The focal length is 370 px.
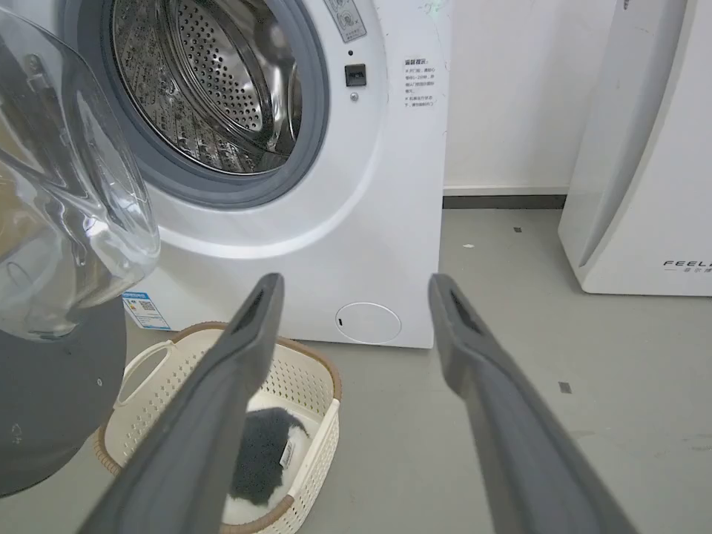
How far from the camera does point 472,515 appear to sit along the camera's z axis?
491mm

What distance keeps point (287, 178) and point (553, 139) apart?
72.0cm

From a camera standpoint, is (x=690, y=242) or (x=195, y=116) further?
(x=195, y=116)

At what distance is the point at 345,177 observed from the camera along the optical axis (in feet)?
1.569

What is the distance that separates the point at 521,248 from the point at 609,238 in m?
0.256

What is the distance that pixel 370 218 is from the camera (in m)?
0.494

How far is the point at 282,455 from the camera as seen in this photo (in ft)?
1.454

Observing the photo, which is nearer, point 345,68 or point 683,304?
point 345,68

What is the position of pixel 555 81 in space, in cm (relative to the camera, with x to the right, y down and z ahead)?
(44.1, -41.2, 80.1)

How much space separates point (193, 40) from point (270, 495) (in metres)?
0.811

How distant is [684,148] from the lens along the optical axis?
1.693 feet

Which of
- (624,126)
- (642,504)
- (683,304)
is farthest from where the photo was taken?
(683,304)

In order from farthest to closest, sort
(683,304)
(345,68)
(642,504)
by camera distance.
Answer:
(683,304) > (642,504) > (345,68)

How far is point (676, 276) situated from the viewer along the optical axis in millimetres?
678

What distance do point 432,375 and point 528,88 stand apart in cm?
66.9

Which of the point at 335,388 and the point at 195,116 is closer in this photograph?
the point at 335,388

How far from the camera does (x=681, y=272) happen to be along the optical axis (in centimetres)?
67.1

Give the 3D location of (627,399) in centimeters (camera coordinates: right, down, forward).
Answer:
(43.8, 21.4, 58.6)

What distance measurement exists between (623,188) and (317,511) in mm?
708

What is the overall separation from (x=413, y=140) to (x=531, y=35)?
56.6cm

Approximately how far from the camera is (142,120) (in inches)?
21.78

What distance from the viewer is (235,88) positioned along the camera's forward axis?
2.560ft

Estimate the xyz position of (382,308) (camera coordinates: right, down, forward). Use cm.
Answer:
(4.3, 6.8, 60.9)
